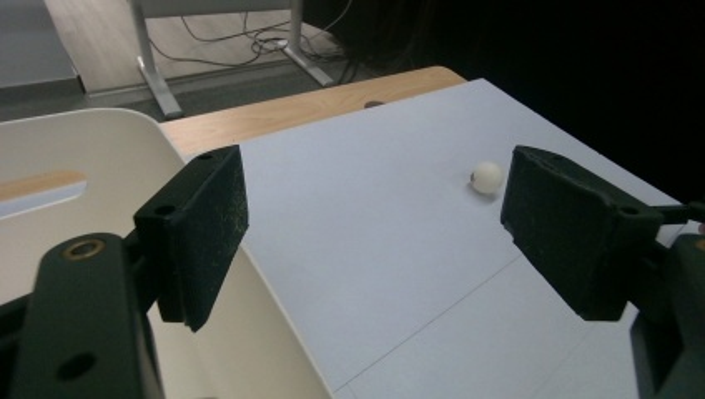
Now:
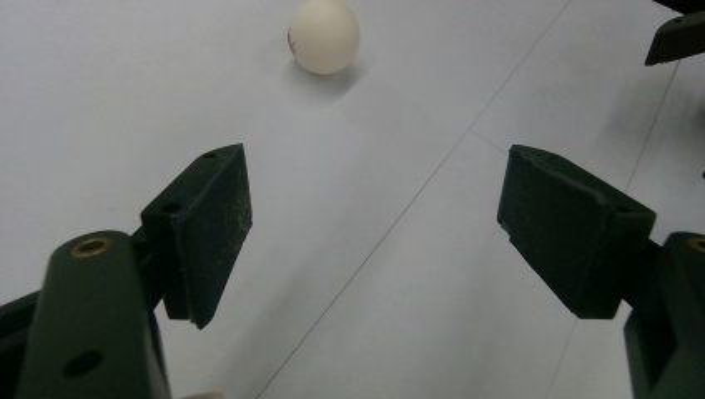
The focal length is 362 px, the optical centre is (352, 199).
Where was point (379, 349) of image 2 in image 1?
[504, 302]
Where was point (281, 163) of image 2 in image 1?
[463, 224]
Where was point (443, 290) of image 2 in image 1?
[532, 290]
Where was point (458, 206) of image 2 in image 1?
hidden
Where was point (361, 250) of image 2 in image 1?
[497, 265]
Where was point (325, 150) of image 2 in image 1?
[481, 223]
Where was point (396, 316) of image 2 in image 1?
[511, 293]
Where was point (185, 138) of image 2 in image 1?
[423, 204]
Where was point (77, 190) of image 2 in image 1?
[385, 212]
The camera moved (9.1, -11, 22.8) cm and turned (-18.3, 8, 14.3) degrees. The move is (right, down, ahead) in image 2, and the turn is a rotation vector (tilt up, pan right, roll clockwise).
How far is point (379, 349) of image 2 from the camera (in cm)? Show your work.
In image 1: (504, 302)
Lens distortion: small
Without the rotation = (504, 302) rotated by (18.3, -8, -14.3) degrees = (450, 151)
Parallax in y = 151 - 349 = -198 px
Pixels from centre = 151 - 199 = -48 px
Depth = (focal length * move down - pixels from centre * move ahead) / parallax = (362 * (-11) - (-48) * 22.8) / (-198) = (-3982 - (-1094.4)) / (-198) = -2887.6 / (-198) = 14.6 cm
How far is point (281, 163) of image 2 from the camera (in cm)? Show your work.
In image 1: (463, 224)
Lens distortion: small
Without the rotation = (463, 224) rotated by (18.3, -8, -14.3) degrees = (401, 86)
Parallax in x = 401 - 281 = 120 px
Pixels from centre = 401 - 352 = 49 px
Depth = (focal length * move right - pixels from centre * move ahead) / parallax = (362 * 9.1 - 49 * 22.8) / 120 = (3294.2 - 1117.2) / 120 = 2177 / 120 = 18.1 cm
